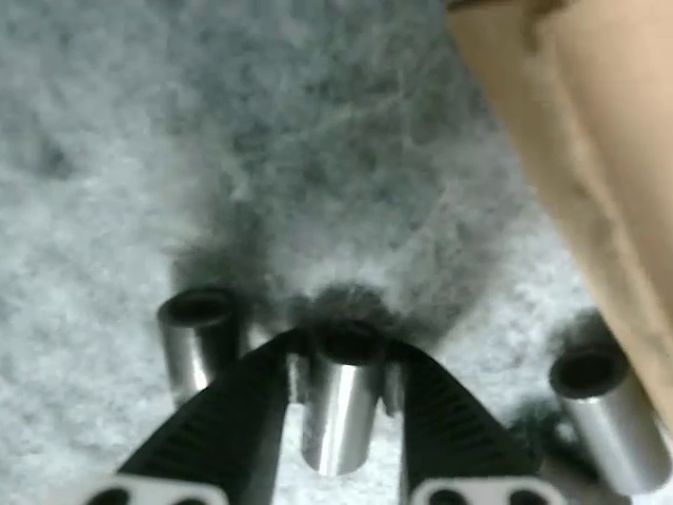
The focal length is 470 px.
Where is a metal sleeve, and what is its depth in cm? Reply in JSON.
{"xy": [594, 383], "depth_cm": 11.0}
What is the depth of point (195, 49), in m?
0.085
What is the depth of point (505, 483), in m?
0.076
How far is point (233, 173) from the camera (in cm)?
9.6
